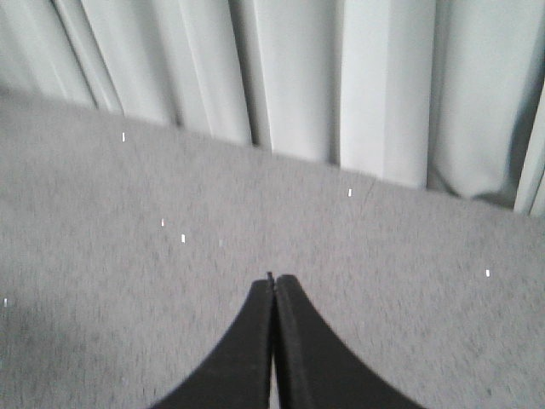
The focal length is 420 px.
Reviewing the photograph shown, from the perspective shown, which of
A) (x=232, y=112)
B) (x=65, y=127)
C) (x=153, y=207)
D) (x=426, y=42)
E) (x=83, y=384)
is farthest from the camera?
(x=65, y=127)

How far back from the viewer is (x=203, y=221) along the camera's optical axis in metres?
0.586

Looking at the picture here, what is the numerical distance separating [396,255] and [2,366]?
18.12 inches

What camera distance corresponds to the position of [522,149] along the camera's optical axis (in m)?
0.551

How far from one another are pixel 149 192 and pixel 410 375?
435 mm

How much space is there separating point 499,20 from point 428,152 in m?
0.195

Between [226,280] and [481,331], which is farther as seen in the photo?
[226,280]

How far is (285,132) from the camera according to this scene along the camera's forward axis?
66.6cm

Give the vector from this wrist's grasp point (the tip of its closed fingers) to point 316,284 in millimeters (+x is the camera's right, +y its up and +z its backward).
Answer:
(48, -74, -381)

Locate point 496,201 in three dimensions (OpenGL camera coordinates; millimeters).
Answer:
(314, -8, -597)

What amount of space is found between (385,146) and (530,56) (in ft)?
0.641

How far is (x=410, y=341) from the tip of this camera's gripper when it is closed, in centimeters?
37.1

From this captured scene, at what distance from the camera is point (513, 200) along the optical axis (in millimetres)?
580

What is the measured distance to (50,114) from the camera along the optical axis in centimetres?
81.7

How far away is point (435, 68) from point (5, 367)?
23.56 inches

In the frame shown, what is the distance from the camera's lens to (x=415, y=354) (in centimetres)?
42.9

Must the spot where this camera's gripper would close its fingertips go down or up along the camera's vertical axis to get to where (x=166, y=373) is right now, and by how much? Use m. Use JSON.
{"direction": "down", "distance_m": 0.150}

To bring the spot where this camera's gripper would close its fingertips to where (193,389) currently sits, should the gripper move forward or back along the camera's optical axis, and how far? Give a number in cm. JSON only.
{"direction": "back", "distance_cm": 5.2}

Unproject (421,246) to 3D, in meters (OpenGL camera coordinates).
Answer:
(0.183, -0.064, -0.527)

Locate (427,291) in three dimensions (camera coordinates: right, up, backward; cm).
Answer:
(17.4, -11.0, -48.0)

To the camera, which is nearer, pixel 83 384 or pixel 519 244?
pixel 83 384

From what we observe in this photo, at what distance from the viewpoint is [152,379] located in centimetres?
42.7

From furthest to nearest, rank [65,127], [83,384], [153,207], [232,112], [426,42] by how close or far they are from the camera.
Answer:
1. [65,127]
2. [232,112]
3. [153,207]
4. [426,42]
5. [83,384]

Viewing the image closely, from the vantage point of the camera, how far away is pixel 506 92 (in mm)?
511

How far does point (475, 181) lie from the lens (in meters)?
0.610

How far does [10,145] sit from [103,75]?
208 mm

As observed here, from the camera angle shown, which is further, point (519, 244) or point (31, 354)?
point (519, 244)
